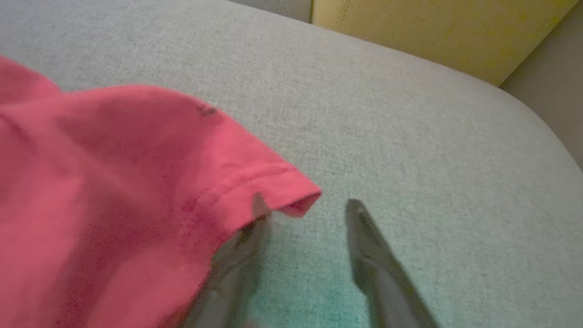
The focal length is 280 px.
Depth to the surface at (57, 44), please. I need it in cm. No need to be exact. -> 17 cm
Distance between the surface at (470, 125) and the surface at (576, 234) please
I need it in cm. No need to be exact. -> 11 cm
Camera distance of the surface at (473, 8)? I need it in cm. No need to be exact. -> 35 cm
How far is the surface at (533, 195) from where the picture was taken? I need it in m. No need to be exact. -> 0.20 m
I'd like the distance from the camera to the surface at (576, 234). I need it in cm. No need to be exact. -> 19 cm
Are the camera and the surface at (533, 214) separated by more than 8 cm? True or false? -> true
